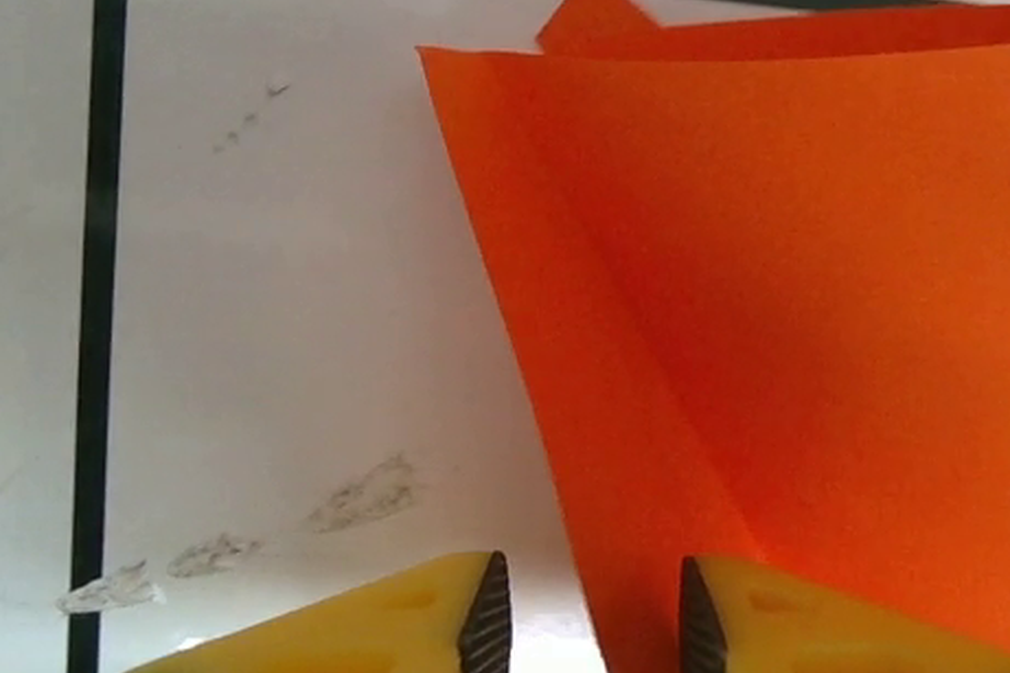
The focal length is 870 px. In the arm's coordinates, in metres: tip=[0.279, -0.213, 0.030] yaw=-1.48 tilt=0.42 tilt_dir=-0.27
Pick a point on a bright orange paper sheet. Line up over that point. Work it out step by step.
Bright orange paper sheet: pixel (897, 303)
Where the gripper would land: (587, 571)
Gap right in the picture ≈ 0.046 m
Gap up in the picture ≈ 0.029 m
Picture right, in the arm's axes = (cos(yaw), sin(yaw)) = (cos(-1.48), sin(-1.48)) = (0.091, -0.996)
Picture up, in the arm's axes = (-sin(yaw), cos(yaw)) = (0.996, 0.091)
Move = gap right × picture right + gap up × picture up = 0.046 × (0.091, -0.996) + 0.029 × (0.996, 0.091) = (0.033, -0.043) m
Target = tip + move = (0.279, -0.213) + (0.033, -0.043) = (0.312, -0.256) m
Distance to move = √(0.033² + (-0.043)²) = 0.054 m
Already lined up (within 0.02 m)? 0.054 ≥ 0.02, so no
